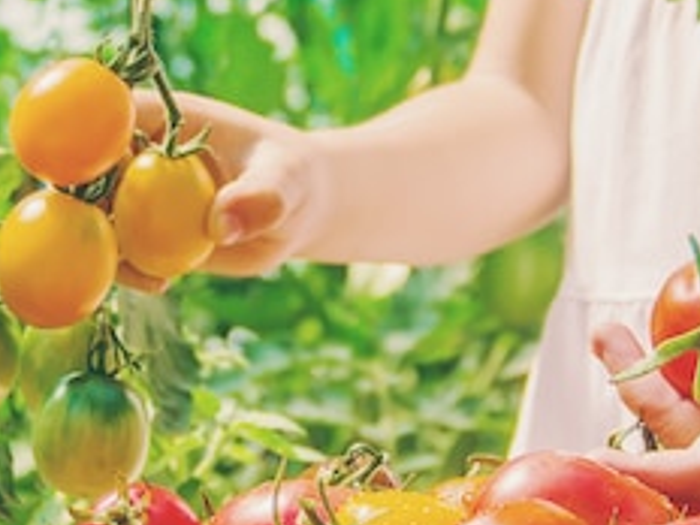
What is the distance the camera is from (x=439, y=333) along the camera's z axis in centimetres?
203

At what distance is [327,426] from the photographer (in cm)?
199

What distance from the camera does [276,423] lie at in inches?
55.3

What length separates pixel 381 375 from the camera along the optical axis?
1.92m

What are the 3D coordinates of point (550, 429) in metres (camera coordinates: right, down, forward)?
(0.13, 0.11, 1.50)

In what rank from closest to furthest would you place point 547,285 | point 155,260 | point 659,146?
1. point 155,260
2. point 659,146
3. point 547,285

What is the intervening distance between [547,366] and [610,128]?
6.5 inches

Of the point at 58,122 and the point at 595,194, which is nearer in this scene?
the point at 58,122

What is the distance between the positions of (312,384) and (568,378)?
0.49m

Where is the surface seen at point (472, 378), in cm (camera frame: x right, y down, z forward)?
(11, 11, 205)

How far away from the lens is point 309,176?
1303 mm

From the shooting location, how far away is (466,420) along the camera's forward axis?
1937mm

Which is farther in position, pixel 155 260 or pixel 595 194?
pixel 595 194

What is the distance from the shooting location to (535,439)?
1.50 m

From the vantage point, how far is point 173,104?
106 centimetres

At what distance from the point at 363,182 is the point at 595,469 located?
48cm

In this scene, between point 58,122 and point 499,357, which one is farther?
point 499,357

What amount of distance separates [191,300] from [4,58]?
0.28 metres

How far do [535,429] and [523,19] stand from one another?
0.29m

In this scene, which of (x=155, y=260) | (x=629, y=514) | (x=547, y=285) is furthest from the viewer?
(x=547, y=285)

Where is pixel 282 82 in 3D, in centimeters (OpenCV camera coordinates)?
(-6, -16, 200)

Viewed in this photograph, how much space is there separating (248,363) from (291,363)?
0.11m

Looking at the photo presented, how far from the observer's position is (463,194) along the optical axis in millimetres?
1485
